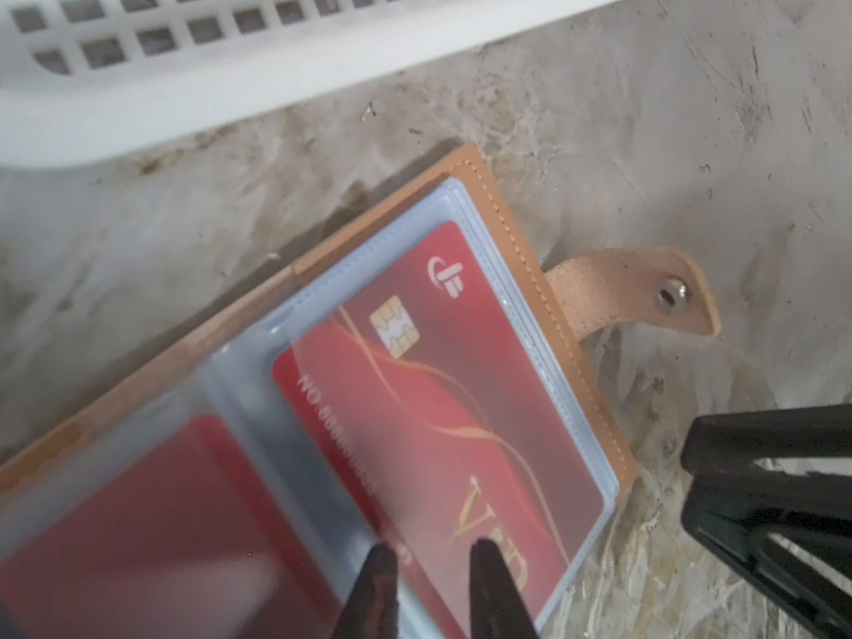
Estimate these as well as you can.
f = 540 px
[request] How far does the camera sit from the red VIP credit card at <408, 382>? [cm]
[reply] 11.4 cm
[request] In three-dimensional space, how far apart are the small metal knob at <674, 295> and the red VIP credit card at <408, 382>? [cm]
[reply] 6.5 cm
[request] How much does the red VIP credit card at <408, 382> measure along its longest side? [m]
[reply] 0.083 m
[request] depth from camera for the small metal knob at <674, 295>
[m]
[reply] 0.126 m
